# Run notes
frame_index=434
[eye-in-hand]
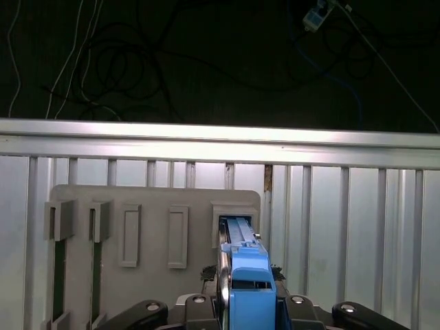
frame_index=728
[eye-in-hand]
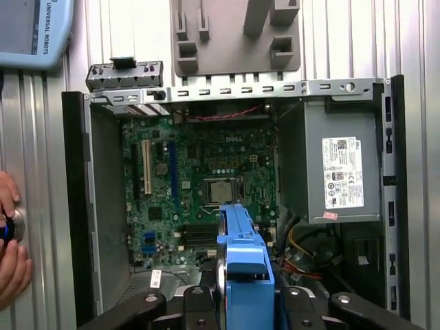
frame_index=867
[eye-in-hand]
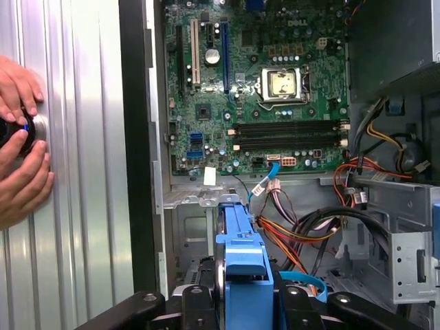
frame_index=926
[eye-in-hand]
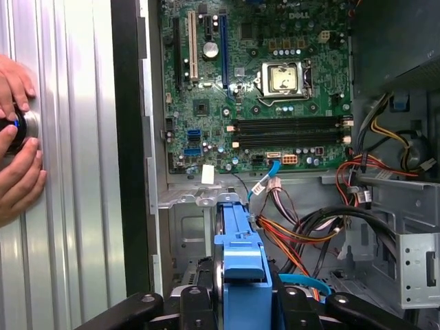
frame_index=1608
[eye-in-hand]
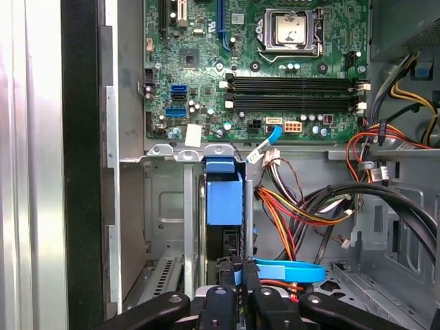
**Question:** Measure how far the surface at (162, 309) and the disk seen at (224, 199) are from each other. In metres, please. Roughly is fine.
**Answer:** 0.08 meters

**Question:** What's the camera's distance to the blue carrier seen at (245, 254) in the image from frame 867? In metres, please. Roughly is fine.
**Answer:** 0.12 meters

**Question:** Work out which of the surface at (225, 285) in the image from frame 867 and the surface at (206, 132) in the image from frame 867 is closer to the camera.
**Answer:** The surface at (225, 285) in the image from frame 867

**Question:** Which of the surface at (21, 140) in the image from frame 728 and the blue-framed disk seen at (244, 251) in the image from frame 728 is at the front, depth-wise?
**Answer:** The blue-framed disk seen at (244, 251) in the image from frame 728

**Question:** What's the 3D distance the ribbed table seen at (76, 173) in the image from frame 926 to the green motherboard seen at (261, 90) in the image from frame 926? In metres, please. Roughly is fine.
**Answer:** 0.28 meters

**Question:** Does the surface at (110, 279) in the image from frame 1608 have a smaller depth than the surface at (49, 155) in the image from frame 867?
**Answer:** Yep

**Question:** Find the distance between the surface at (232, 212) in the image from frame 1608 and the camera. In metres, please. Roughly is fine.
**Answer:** 0.17 meters

